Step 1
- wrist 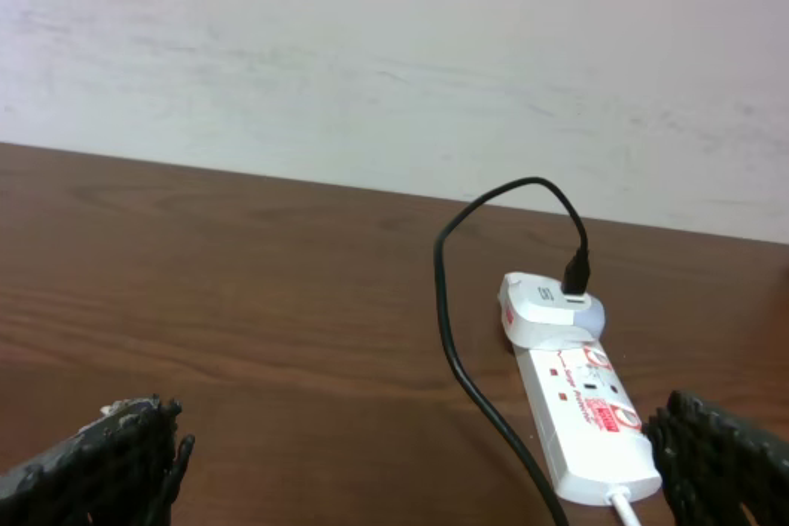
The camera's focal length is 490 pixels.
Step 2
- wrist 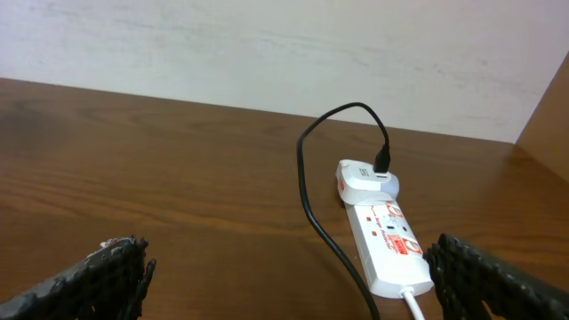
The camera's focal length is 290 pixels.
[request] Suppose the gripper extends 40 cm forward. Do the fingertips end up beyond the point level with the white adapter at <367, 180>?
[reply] Yes.
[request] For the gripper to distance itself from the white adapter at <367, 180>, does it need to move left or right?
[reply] Left.
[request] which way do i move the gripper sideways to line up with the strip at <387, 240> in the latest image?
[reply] Right.
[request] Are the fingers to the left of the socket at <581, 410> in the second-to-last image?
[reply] Yes.
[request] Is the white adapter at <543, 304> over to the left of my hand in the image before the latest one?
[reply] No.
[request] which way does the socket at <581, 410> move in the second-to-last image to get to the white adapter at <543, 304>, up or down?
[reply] Up.
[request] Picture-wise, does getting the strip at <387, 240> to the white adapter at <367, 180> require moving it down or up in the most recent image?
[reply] Up.
